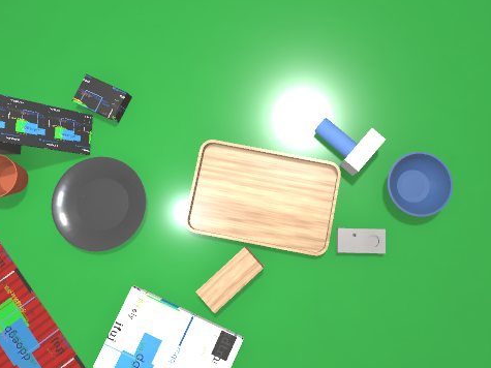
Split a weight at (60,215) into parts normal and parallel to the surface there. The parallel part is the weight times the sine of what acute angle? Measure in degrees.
about 26°
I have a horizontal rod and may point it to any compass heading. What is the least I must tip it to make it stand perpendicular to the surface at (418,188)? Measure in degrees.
about 90°
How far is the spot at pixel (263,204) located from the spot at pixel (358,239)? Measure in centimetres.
about 16 centimetres
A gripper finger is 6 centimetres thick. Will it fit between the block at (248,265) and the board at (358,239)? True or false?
true
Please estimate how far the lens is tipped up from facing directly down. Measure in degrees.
about 7°
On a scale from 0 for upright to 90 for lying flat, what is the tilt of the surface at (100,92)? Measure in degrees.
about 90°
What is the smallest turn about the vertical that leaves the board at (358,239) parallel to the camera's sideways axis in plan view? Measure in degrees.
about 2°
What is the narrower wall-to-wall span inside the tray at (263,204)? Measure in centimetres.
about 14 centimetres
